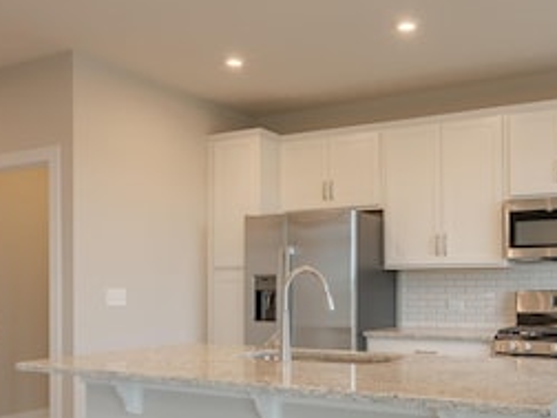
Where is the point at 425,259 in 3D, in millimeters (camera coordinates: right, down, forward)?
(1050, 369, 4793)

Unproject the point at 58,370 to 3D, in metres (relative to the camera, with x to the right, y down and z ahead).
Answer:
(-0.83, 0.62, 2.63)

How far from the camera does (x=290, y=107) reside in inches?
230

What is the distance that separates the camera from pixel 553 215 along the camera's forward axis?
428 centimetres

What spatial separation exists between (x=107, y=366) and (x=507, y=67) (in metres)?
3.37

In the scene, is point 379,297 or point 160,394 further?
point 379,297

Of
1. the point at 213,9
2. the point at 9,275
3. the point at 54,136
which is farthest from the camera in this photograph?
the point at 9,275

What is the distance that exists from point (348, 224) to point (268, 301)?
0.81m

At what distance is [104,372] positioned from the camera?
8.31 ft

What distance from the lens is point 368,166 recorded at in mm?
5095

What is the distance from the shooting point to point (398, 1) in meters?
3.70

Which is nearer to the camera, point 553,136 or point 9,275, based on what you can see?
point 553,136

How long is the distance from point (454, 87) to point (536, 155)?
3.23 feet

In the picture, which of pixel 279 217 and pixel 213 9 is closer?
pixel 213 9

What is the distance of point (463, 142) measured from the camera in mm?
4717

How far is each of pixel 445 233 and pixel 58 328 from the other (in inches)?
104

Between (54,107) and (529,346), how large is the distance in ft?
11.0

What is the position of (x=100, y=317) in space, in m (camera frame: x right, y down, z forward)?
(-1.14, 0.72, 4.52)

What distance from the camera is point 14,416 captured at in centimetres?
610

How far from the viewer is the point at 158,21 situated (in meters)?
4.06

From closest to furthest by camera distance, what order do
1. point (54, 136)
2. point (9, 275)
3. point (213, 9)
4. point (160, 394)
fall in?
point (160, 394) < point (213, 9) < point (54, 136) < point (9, 275)

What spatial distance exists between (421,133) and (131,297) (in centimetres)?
231

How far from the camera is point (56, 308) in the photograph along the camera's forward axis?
14.6ft
